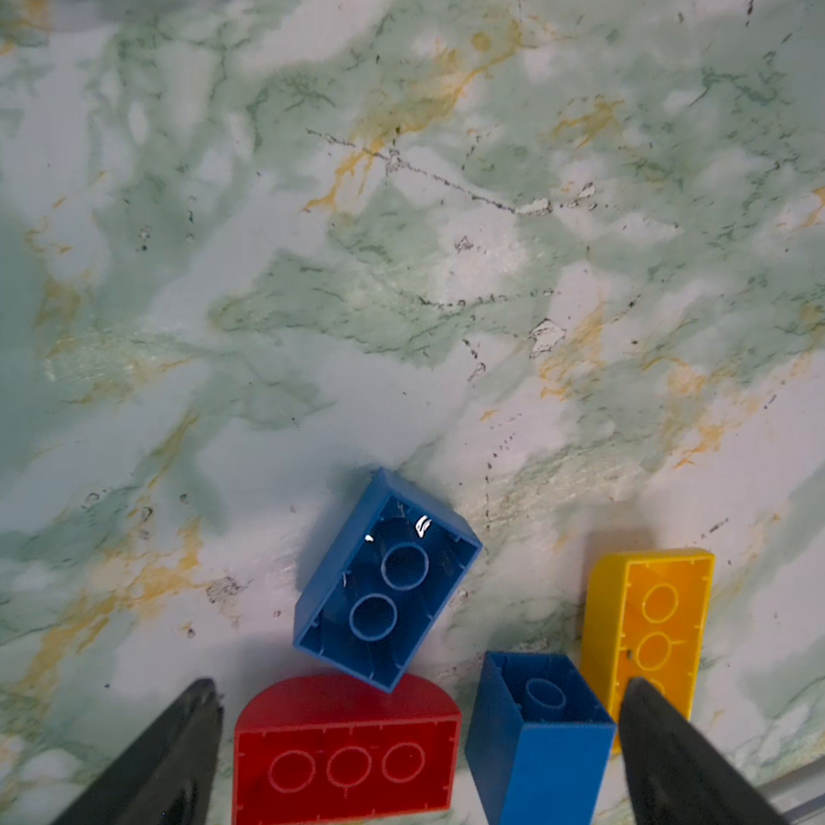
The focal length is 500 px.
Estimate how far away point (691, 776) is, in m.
0.071
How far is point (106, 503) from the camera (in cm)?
13.9
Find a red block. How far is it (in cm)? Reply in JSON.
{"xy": [343, 752], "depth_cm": 14.6}
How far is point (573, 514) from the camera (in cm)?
17.1
